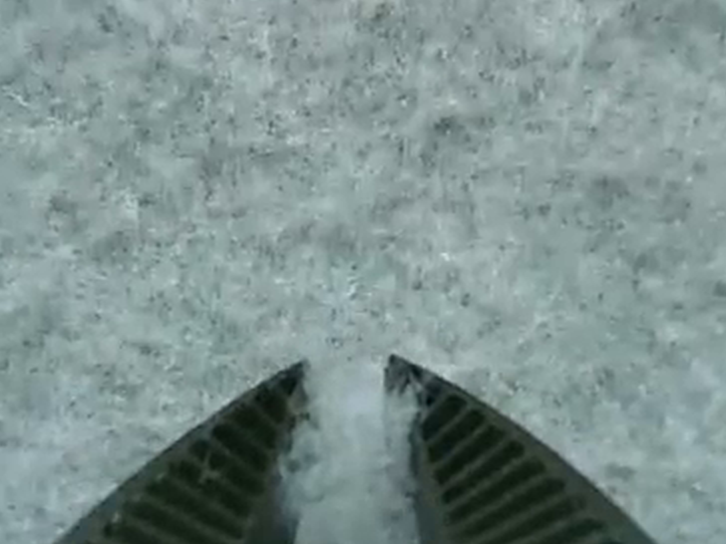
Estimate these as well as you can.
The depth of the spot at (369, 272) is 13 centimetres.
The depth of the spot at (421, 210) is 13 centimetres.
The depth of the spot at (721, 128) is 13 centimetres.
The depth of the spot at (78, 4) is 14 centimetres.
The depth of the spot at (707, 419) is 13 centimetres.
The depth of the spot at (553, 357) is 13 centimetres.
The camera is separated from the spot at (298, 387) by 13 centimetres.
